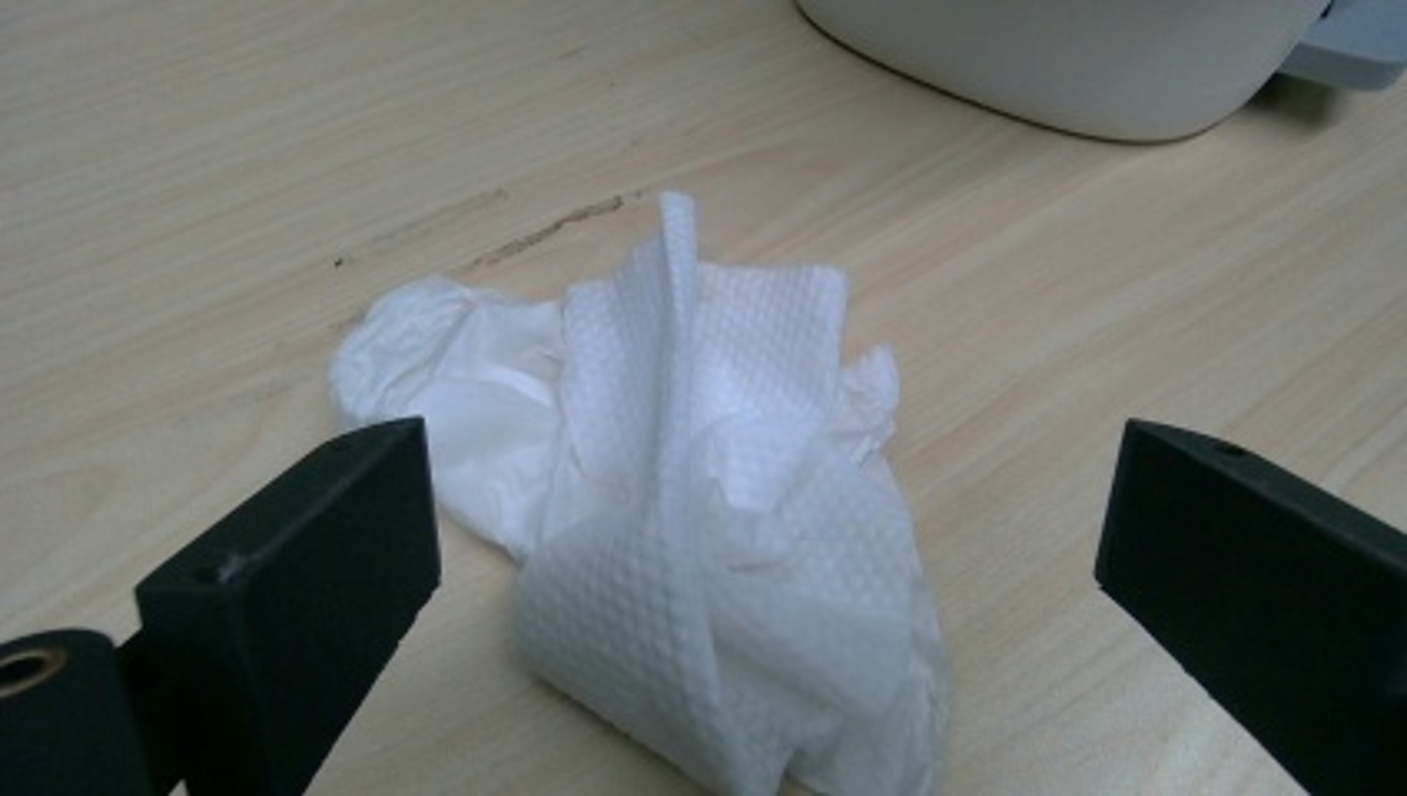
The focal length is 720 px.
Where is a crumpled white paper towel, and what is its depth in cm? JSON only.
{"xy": [715, 512], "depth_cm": 14.4}
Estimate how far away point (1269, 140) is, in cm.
24.3
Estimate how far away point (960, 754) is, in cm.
14.4
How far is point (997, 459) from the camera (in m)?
0.179
